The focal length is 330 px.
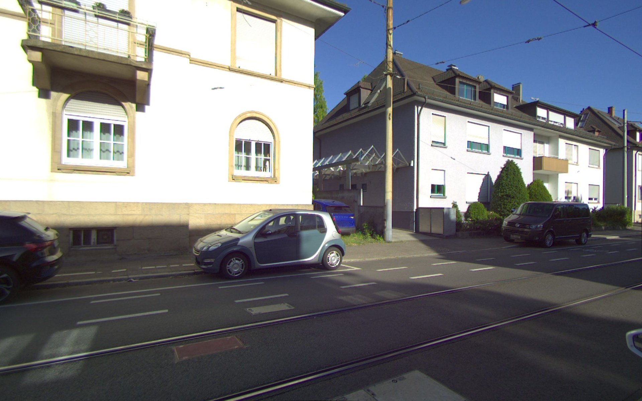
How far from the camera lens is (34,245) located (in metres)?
5.46

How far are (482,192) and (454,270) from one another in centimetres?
1456

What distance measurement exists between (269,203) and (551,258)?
360 inches

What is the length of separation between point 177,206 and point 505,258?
10.1m

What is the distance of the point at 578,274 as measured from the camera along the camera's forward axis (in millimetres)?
7412

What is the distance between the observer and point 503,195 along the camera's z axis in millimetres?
18964

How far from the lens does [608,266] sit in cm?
854

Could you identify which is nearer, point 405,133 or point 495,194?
point 405,133

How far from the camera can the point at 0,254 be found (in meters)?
5.18

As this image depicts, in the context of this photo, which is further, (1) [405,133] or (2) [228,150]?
(1) [405,133]

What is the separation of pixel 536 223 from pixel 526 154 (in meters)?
11.3

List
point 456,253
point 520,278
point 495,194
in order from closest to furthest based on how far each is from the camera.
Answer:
point 520,278, point 456,253, point 495,194

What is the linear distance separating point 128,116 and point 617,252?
16.4 m

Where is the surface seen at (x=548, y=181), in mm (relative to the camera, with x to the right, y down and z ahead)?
(17645, -1599, 25816)

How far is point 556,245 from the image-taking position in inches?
560

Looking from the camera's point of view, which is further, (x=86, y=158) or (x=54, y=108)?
(x=86, y=158)

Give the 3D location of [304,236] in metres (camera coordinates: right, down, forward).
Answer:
(-0.45, 0.79, 7.99)

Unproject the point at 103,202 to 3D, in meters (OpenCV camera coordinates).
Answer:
(-5.79, -0.02, 8.66)

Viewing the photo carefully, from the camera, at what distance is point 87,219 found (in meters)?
8.46

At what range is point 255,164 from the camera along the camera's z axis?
39.5 feet

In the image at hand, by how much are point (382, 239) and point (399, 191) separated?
17.0 ft

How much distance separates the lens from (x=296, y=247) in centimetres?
787

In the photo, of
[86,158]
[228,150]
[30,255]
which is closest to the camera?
[30,255]
